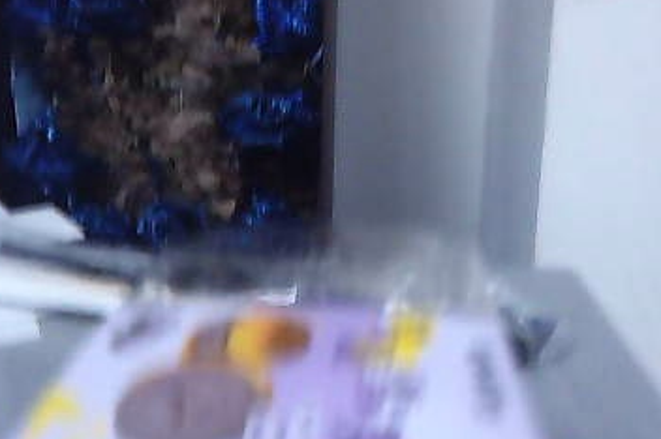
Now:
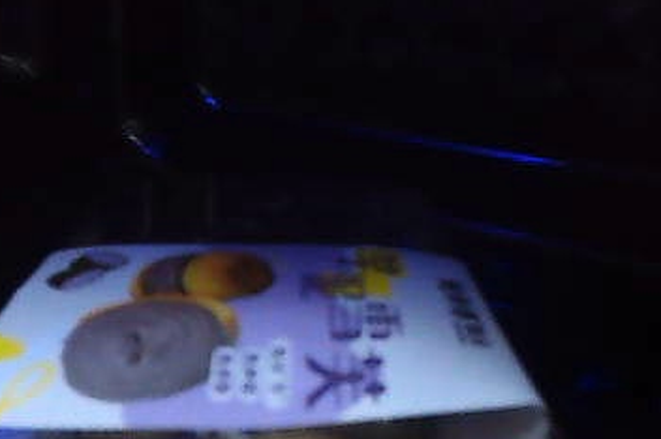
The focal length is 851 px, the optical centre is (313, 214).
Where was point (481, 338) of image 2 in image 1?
on the gripper
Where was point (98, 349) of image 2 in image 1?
moved
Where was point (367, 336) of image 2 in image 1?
moved
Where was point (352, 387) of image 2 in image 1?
moved
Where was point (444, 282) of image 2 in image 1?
on the gripper
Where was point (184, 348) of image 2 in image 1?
moved
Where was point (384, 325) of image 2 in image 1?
moved
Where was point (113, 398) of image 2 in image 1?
moved
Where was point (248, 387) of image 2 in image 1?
moved
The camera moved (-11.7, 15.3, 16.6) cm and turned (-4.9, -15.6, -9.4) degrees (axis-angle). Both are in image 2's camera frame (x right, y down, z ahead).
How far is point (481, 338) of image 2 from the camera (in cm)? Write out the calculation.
In image 1: it moves with the camera, so can't triangulate
Estimated depth ≈ 10.1 cm
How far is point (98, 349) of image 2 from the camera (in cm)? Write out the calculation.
In image 1: it moved, so can't triangulate
Estimated depth ≈ 9.7 cm
